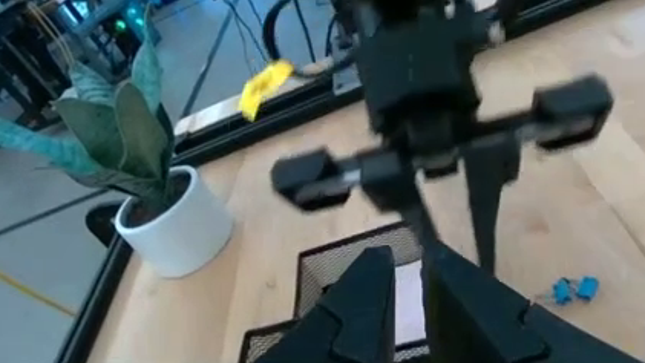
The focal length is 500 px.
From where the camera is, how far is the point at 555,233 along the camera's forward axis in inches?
14.15

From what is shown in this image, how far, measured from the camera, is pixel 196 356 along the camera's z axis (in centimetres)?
43.7

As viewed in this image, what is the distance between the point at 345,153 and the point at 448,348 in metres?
0.485

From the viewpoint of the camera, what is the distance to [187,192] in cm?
50.6

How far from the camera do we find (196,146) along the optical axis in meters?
0.714

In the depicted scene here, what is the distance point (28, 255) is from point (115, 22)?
260.0 cm

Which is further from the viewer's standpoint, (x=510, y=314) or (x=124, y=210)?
(x=124, y=210)

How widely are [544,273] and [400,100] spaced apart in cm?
18.9

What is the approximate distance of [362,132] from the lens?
584mm

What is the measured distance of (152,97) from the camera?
0.466 metres

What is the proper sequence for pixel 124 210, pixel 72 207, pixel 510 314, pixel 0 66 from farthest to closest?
1. pixel 0 66
2. pixel 72 207
3. pixel 124 210
4. pixel 510 314

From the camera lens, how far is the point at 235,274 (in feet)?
1.629

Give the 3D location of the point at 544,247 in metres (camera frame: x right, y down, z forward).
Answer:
(0.164, 0.049, 0.356)

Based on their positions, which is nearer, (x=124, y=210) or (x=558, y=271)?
(x=558, y=271)

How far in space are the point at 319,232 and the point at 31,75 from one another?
4.513m

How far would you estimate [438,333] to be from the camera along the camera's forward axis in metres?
0.090

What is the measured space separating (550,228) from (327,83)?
39.7 cm

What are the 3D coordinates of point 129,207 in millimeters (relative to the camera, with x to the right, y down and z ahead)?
(-202, 27, 538)

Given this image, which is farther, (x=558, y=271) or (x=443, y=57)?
(x=558, y=271)

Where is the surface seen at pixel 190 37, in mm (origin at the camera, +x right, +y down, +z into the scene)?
(-1172, -1292, 4499)

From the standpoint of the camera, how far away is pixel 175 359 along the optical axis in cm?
44.7

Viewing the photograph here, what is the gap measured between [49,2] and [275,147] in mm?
4226

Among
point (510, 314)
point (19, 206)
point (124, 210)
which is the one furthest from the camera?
point (19, 206)
